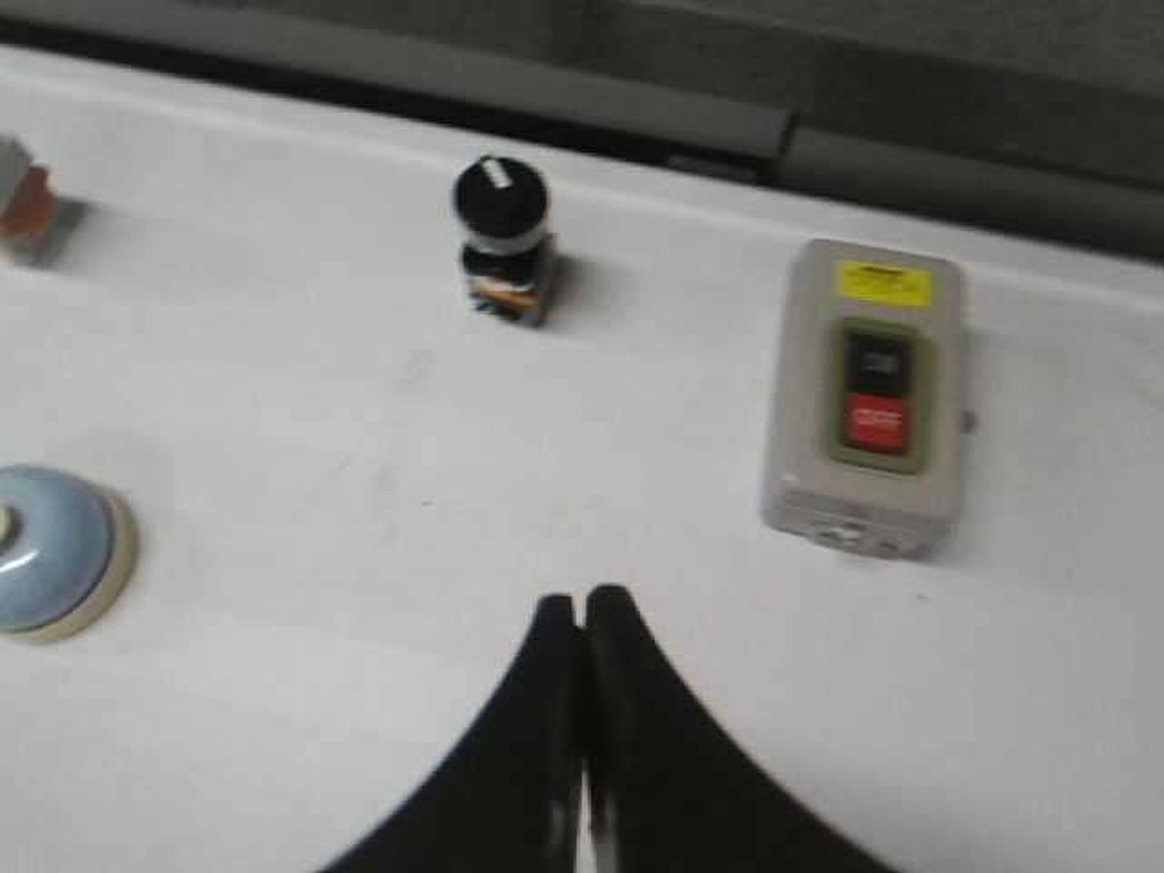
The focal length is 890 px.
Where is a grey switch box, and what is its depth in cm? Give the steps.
Position in the image: (862, 477)
Edges: (855, 551), (887, 249)
Size in the image = √((887 − 855)² + (551 − 249)²) = 304 px
Physical size ≈ 11.0 cm
Depth = focal length × physical size / size in the image = 890 × 11.0 / 304 = 32.2 cm
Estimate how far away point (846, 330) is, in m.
0.313
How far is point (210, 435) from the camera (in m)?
0.346
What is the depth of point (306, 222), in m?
0.385
